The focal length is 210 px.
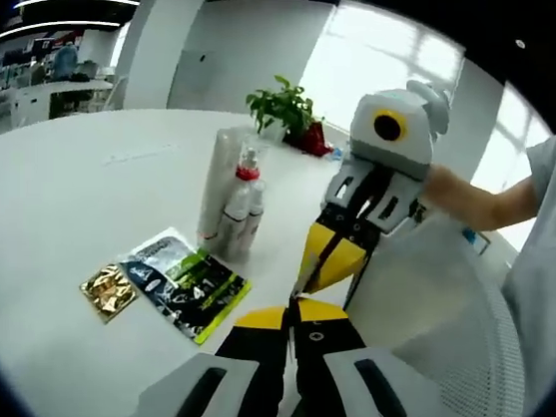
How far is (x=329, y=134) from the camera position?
235.5 centimetres

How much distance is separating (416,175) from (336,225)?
0.083 m

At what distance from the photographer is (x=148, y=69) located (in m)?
1.904

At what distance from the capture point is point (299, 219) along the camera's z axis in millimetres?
486

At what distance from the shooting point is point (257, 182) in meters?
0.288

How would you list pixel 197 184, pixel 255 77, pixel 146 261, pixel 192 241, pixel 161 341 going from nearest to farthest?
1. pixel 161 341
2. pixel 146 261
3. pixel 192 241
4. pixel 197 184
5. pixel 255 77

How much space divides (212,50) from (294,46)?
1347mm

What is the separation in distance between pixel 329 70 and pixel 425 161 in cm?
262.3

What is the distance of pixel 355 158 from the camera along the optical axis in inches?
7.33

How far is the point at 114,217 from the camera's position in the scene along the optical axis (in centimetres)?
27.3

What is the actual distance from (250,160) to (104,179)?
0.336m

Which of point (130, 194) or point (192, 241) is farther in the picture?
point (130, 194)

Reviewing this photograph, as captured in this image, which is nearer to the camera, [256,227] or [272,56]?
[256,227]

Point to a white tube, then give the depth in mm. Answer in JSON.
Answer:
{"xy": [218, 185], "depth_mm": 245}

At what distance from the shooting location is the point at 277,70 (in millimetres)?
2327

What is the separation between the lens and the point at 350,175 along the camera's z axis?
17.7 cm

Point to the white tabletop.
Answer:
[69, 198]

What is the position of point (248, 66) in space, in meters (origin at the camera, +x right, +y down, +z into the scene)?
(-0.427, -1.962, 2.427)

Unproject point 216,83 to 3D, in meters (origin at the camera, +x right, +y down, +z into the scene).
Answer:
(-0.942, -1.868, 2.673)
